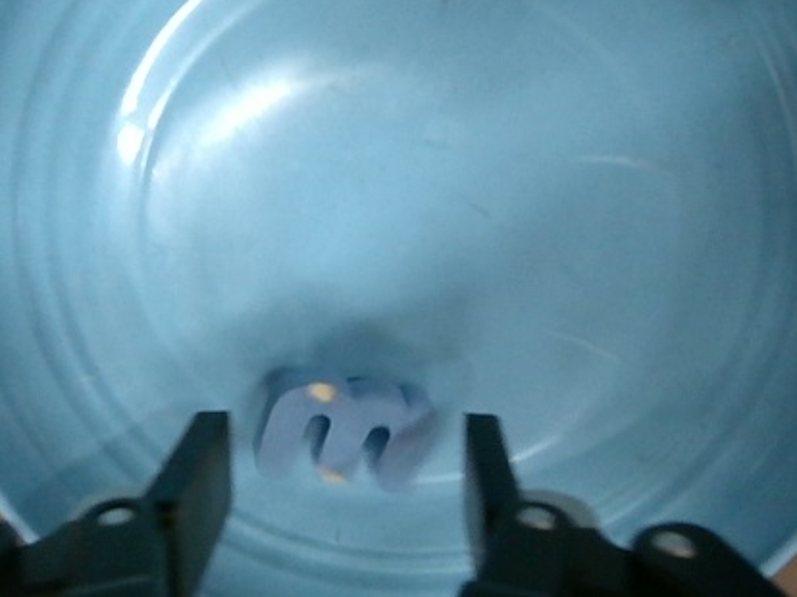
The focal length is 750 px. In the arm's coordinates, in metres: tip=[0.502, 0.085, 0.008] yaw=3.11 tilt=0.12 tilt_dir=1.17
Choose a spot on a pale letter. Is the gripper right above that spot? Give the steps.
Pale letter: pixel (339, 426)
Spot straight below the gripper: (347, 464)
Gap right in the picture ≈ -0.001 m
Gap up in the picture ≈ 0.011 m
Picture right, in the arm's axes = (cos(yaw), sin(yaw)) = (cos(3.11), sin(3.11)) = (-1.000, 0.032)
Picture up, in the arm's axes = (-sin(yaw), cos(yaw)) = (-0.032, -1.000)
Move = gap right · picture right + gap up · picture up = -0.001 · (-1.000, 0.032) + 0.011 · (-0.032, -1.000) = (0.001, -0.011) m
Goal = tip + move = (0.502, 0.085) + (0.001, -0.011) = (0.503, 0.074) m
Distance to move = √(0.001² + (-0.011)²) = 0.011 m
Lined up (within 0.02 m)? 0.011 < 0.02, so yes
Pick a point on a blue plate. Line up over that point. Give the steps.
Blue plate: pixel (636, 110)
Spot straight below the gripper: (347, 464)
Gap right in the picture ≈ 0.062 m
Gap up in the picture ≈ 0.080 m
Picture right, in the arm's axes = (cos(yaw), sin(yaw)) = (cos(3.11), sin(3.11)) = (-1.000, 0.032)
Picture up, in the arm's axes = (-sin(yaw), cos(yaw)) = (-0.032, -1.000)
Move = gap right · picture right + gap up · picture up = 0.062 · (-1.000, 0.032) + 0.080 · (-0.032, -1.000) = (-0.065, -0.078) m
Goal = tip + move = (0.502, 0.085) + (-0.065, -0.078) = (0.437, 0.007) m
Distance to move = √((-0.065)² + (-0.078)²) = 0.102 m
Lined up before moving (within 0.02 m)? 0.102 ≥ 0.02, so no
